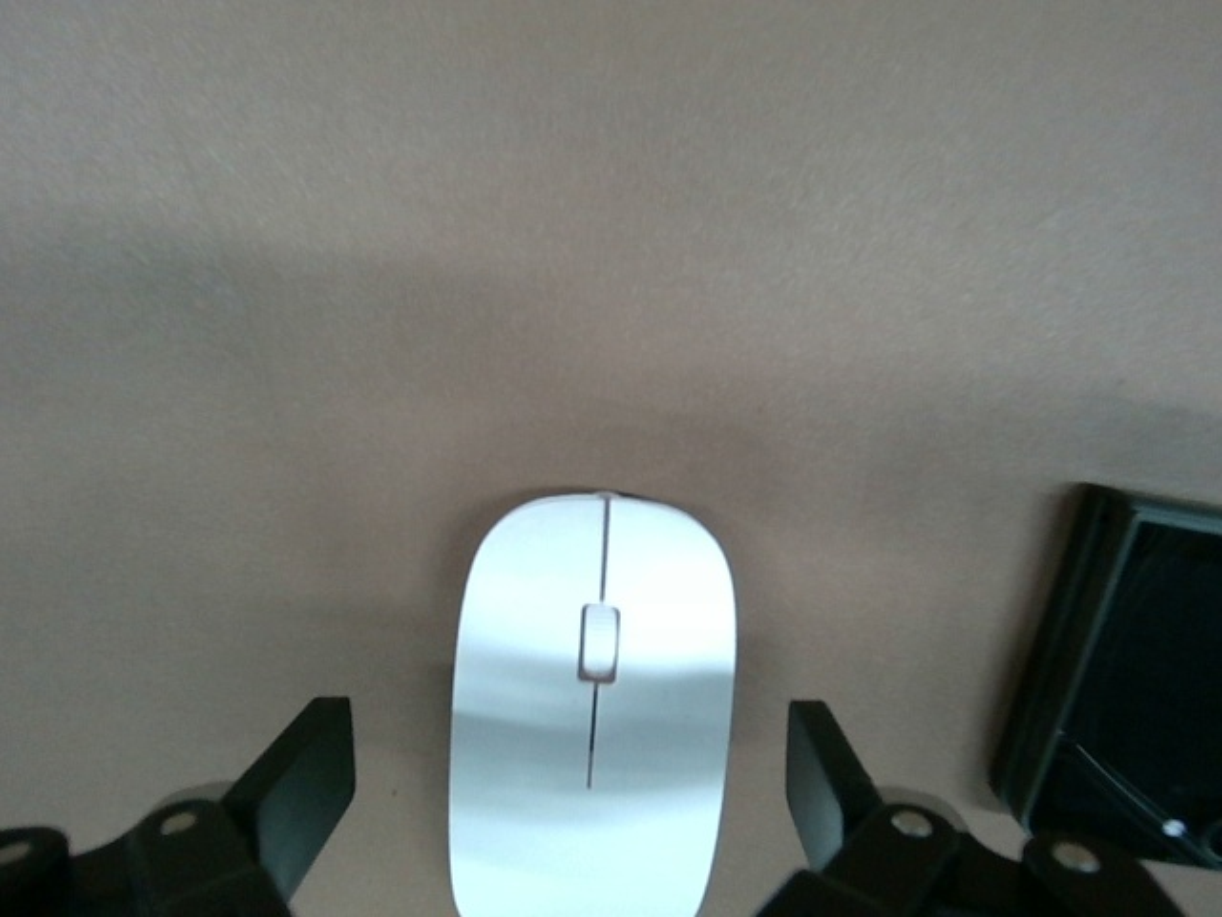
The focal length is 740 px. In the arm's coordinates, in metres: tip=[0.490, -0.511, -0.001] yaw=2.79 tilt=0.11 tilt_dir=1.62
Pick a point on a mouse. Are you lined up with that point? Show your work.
Mouse: at (594, 705)
Spot straight below the gripper: (570, 746)
Error right in the picture ≈ 0.006 m
Error up in the picture ≈ 0.021 m
Picture right, in the arm's axes = (cos(yaw), sin(yaw)) = (cos(2.79), sin(2.79)) = (-0.939, 0.344)
Picture up, in the arm's axes = (-sin(yaw), cos(yaw)) = (-0.344, -0.939)
Move = error right × picture right + error up × picture up = 0.006 × (-0.939, 0.344) + 0.021 × (-0.344, -0.939) = (-0.013, -0.018) m
New position = tip + move = (0.490, -0.511) + (-0.013, -0.018) = (0.477, -0.529) m
Length of the move = √((-0.013)² + (-0.018)²) = 0.022 m
Lined up (within 0.02 m)? 0.022 ≥ 0.02, so no
